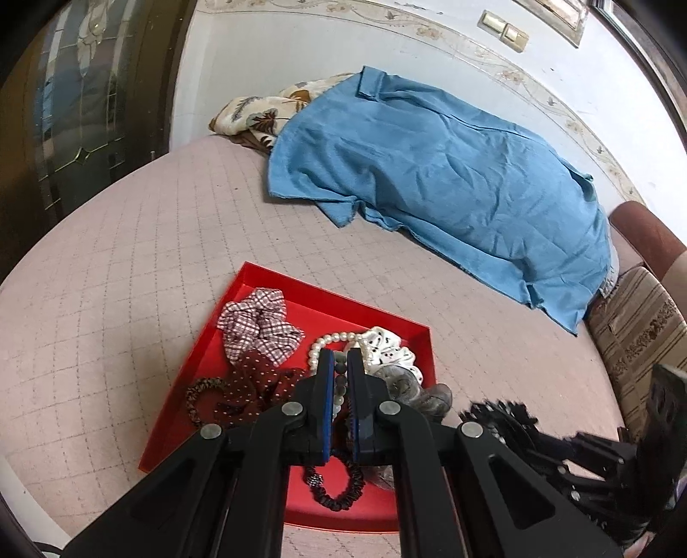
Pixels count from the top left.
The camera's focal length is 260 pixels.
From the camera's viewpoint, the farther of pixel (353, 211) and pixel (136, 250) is pixel (353, 211).
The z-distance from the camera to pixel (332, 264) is 0.39 metres.
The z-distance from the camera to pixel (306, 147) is 0.50 metres.
